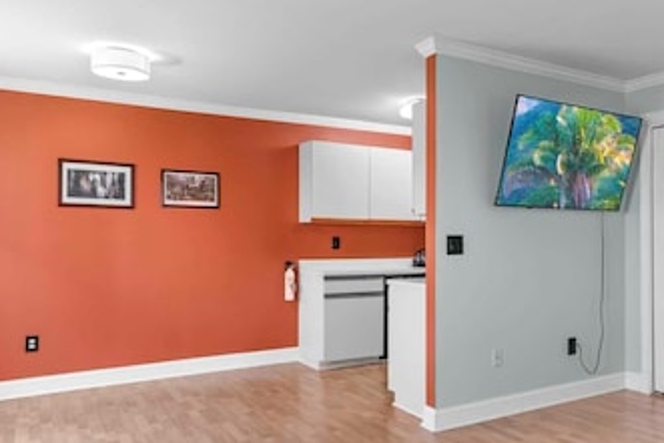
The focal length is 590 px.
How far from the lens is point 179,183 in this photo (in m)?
5.64

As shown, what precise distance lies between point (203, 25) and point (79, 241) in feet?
8.00

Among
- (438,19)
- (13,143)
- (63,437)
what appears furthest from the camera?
(13,143)

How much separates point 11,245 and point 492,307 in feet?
12.2

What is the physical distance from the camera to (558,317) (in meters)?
4.12

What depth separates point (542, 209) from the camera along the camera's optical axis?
4101 mm

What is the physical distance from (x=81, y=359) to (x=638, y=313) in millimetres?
4506

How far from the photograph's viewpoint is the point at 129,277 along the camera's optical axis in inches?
214

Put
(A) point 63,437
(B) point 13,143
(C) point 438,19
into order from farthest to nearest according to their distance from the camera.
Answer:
1. (B) point 13,143
2. (A) point 63,437
3. (C) point 438,19

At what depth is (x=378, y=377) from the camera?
516 centimetres

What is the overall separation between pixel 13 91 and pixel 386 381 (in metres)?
3.73

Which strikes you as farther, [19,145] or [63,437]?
[19,145]

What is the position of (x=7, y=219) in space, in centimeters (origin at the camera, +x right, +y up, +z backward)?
(-242, 1, -511)

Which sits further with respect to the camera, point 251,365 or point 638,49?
point 251,365

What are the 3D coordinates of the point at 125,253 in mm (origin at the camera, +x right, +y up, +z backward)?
(-1682, -278, -5437)

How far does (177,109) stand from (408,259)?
2.83 metres

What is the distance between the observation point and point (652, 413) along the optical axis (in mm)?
3720

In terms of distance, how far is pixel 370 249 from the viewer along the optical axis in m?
6.50

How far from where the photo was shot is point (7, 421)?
4.43 meters

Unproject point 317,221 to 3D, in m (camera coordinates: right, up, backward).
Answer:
(-0.10, 0.00, -6.07)

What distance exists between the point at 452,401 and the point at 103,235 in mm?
3273

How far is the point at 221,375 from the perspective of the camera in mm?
5526

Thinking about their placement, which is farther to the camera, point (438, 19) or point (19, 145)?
point (19, 145)
